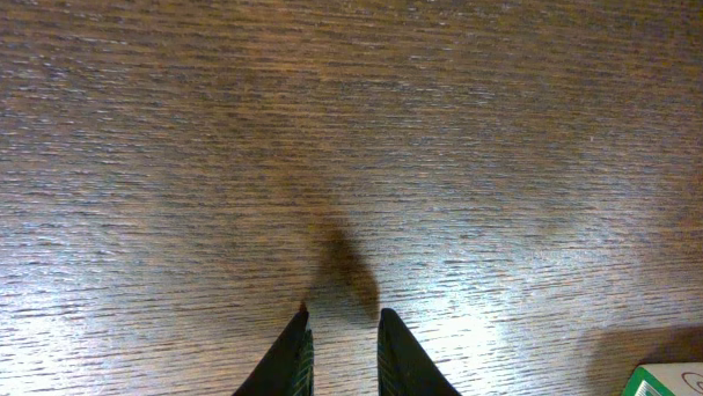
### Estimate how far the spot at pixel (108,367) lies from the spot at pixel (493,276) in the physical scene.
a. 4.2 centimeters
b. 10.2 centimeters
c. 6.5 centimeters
b

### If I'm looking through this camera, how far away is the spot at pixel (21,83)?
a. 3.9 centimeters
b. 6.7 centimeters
b

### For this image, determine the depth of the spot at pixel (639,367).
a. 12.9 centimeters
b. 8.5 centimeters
a

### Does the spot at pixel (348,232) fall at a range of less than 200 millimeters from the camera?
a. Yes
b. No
a

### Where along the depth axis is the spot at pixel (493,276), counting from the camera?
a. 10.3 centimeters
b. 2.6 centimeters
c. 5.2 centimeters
a

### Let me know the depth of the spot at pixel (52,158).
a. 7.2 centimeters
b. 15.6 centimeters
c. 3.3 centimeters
a

